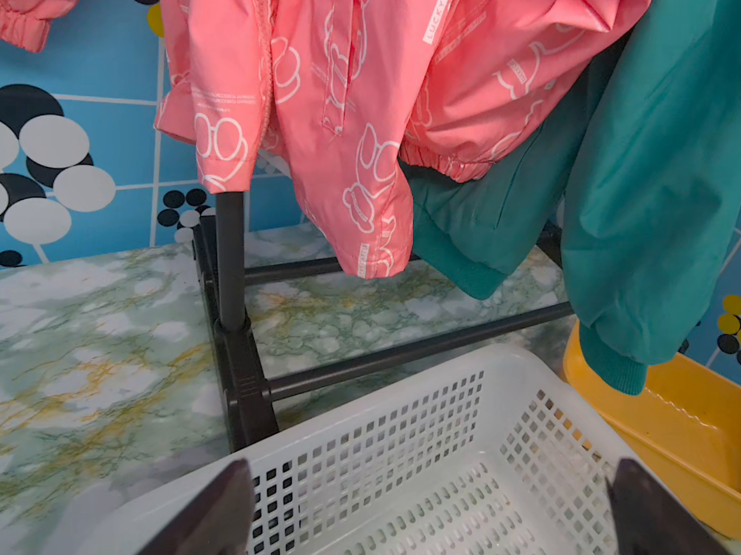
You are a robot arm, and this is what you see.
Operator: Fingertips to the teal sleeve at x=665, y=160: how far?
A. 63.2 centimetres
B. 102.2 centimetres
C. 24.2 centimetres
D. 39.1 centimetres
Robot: C. 24.2 centimetres
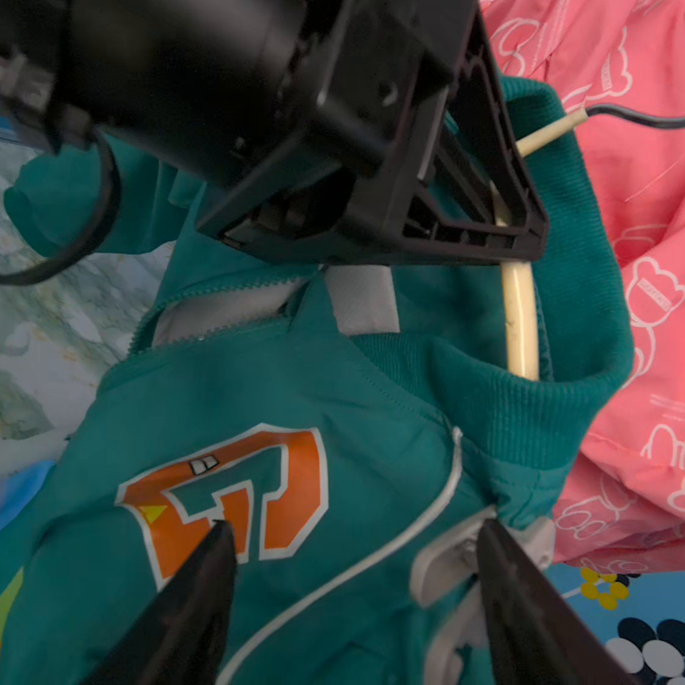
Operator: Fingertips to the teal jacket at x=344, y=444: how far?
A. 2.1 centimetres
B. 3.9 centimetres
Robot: B. 3.9 centimetres
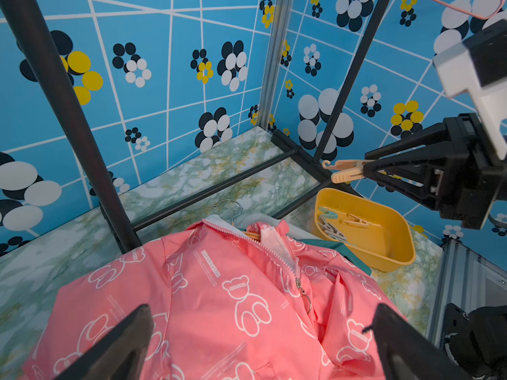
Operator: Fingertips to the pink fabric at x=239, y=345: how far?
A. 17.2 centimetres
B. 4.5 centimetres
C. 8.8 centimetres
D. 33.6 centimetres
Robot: A. 17.2 centimetres
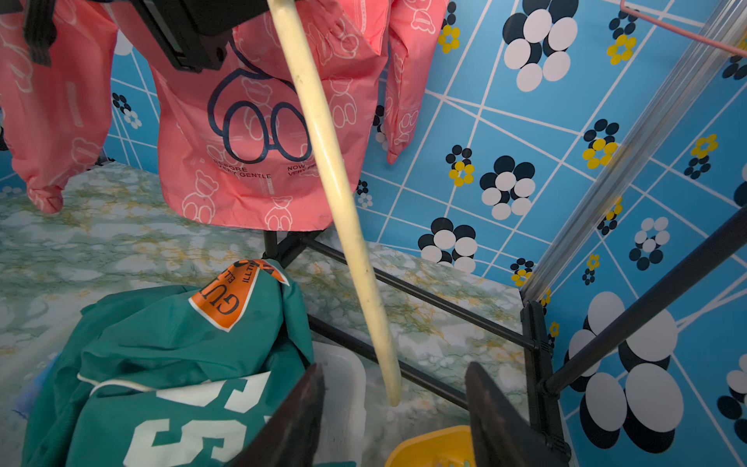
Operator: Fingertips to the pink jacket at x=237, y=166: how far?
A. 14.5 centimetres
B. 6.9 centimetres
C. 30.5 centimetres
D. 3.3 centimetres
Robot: C. 30.5 centimetres
